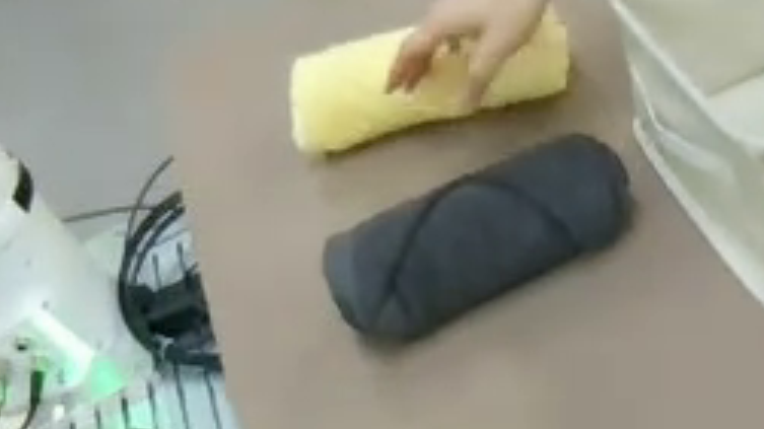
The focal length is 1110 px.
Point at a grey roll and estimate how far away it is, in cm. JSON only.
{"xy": [467, 241], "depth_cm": 71.4}
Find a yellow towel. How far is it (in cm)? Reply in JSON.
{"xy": [345, 111], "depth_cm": 85.6}
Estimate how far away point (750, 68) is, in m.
0.806
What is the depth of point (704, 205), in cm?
72.2
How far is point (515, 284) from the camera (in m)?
0.742
